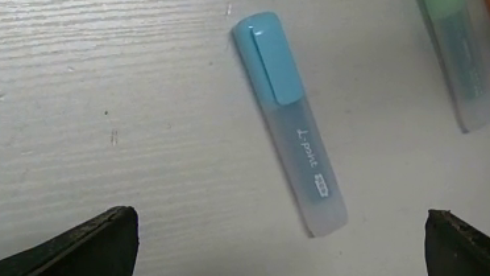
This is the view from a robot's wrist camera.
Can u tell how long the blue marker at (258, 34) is 11.8 centimeters.
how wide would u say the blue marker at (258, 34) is 2.3 centimeters.
